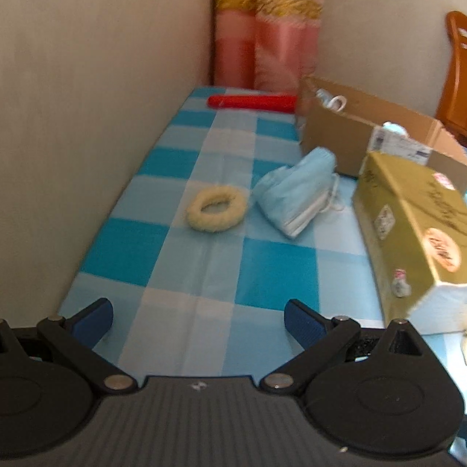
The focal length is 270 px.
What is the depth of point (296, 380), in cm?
6.0
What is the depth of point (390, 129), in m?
0.259
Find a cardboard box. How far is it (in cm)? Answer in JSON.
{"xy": [432, 259], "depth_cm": 10.5}
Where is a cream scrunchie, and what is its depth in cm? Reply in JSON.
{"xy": [202, 221], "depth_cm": 19.3}
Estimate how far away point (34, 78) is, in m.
0.100
